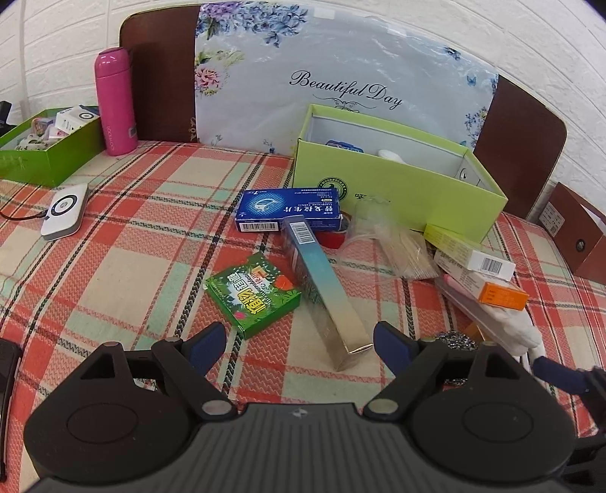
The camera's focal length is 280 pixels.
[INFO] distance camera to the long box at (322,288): 9 inches.
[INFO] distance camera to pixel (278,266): 11 inches.
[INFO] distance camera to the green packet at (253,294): 9 inches.
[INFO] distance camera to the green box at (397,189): 12 inches.
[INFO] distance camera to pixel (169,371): 3 inches.
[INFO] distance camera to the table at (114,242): 10 inches.
